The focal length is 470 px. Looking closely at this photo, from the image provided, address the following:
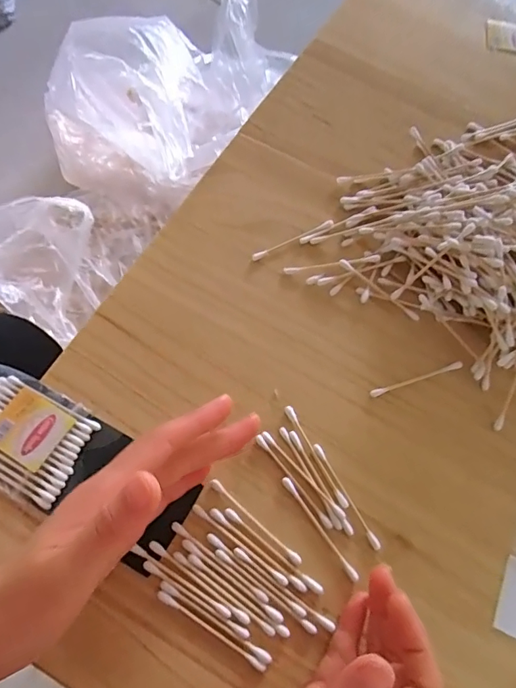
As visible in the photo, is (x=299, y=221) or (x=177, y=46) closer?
(x=299, y=221)

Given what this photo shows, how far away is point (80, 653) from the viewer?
0.838 feet

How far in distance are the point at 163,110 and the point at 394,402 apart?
551mm

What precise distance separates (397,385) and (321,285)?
9.1 centimetres

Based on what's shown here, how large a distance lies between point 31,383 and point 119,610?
152 millimetres

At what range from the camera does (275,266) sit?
356 millimetres

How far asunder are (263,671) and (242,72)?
2.759ft

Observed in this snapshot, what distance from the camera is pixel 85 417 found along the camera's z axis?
0.998 ft

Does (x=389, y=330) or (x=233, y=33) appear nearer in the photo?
(x=389, y=330)

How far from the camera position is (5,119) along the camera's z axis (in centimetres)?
107.3

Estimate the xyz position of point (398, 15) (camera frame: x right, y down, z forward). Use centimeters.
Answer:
(13.4, -31.2, 44.9)

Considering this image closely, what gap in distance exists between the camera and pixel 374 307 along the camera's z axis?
0.34 metres

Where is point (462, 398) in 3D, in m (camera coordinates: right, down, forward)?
(0.141, 0.038, 0.320)

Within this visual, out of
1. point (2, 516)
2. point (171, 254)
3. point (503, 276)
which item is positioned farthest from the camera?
point (171, 254)

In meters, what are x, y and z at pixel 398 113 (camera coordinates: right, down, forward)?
(0.124, -0.203, 0.415)

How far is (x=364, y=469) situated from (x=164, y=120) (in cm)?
57.9

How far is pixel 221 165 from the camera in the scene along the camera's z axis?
1.281 ft

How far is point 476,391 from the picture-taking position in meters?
0.32

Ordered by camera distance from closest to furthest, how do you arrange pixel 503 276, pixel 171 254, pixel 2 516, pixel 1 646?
pixel 1 646 < pixel 2 516 < pixel 503 276 < pixel 171 254

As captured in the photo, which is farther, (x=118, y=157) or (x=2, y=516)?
(x=118, y=157)

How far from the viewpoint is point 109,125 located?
71.9 centimetres

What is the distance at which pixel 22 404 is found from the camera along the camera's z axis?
0.997 ft

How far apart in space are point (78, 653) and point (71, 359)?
0.17 meters
